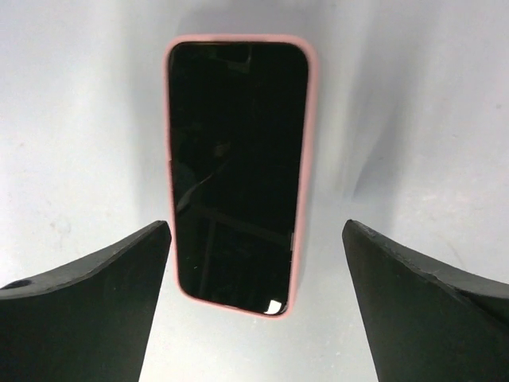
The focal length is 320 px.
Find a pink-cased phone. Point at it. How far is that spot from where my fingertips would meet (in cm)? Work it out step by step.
Where the fingertips would meet: at (251, 222), depth ≈ 14.9 cm
Pink-cased phone: at (305, 174), depth ≈ 16.8 cm
Ahead = object depth − fingertip depth = 16.8 − 14.9 = 1.9 cm
Right of the fingertips ≈ 2.8 cm
Down from the fingertips ≈ -2.3 cm
Straight-line distance = √(ahead² + right² + down²) = √(1.9² + 2.8² + (-2.3)²) = 4.1 cm
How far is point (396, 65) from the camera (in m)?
0.14
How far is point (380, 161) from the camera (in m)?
0.16
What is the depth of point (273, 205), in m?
0.17
